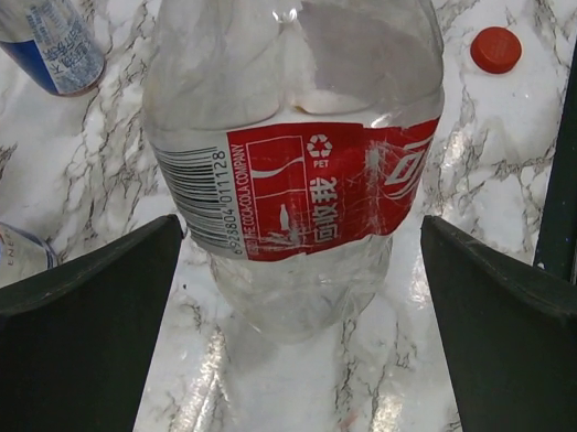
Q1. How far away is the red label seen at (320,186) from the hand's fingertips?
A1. 6.9 cm

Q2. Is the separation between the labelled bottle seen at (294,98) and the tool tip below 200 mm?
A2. Yes

